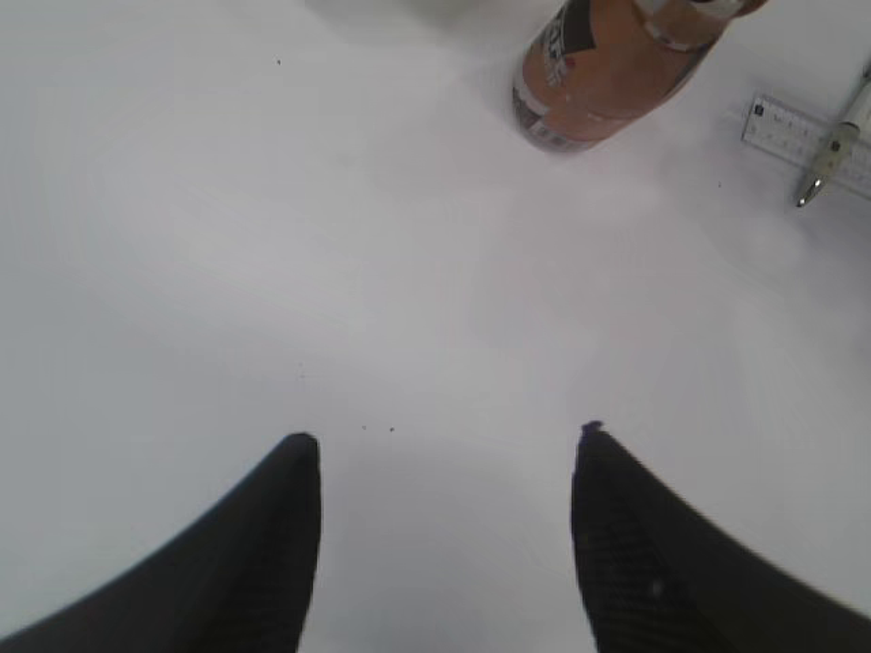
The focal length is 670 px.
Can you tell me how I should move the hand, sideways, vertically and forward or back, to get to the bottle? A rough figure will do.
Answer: 6 cm right, then 7 cm up, then 16 cm forward
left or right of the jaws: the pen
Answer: right
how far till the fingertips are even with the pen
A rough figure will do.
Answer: 27 cm
